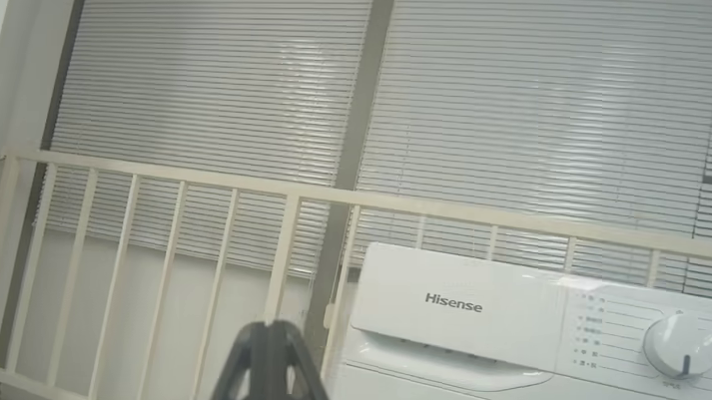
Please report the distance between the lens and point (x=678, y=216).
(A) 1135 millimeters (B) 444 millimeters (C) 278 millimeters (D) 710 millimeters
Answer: (A) 1135 millimeters
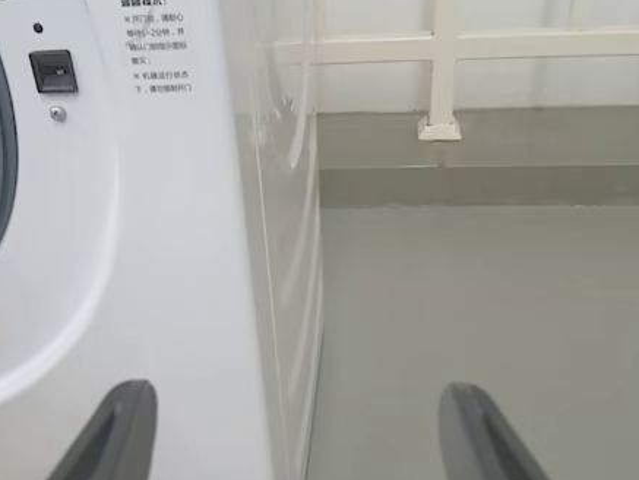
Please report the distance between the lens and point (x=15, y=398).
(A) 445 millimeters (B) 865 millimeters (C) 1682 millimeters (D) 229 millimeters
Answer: (A) 445 millimeters
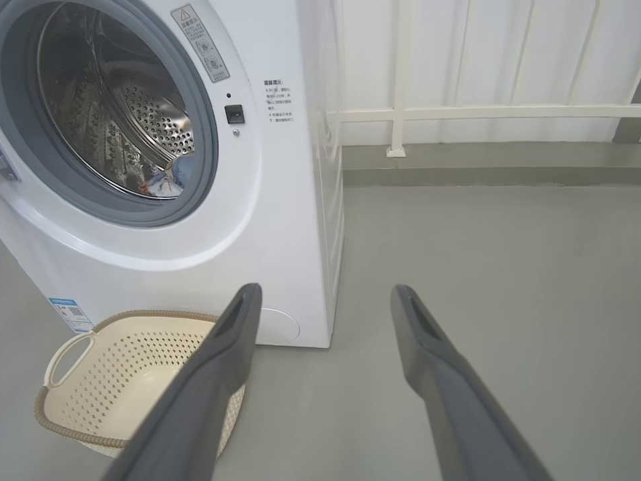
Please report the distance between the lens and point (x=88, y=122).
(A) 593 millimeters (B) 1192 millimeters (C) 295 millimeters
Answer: (A) 593 millimeters
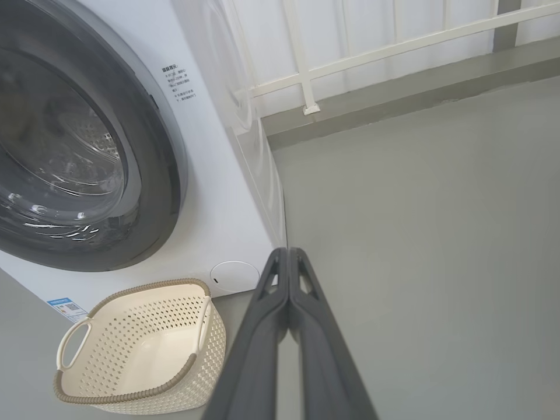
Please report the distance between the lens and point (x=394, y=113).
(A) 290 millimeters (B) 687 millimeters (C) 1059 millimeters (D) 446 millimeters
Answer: (C) 1059 millimeters
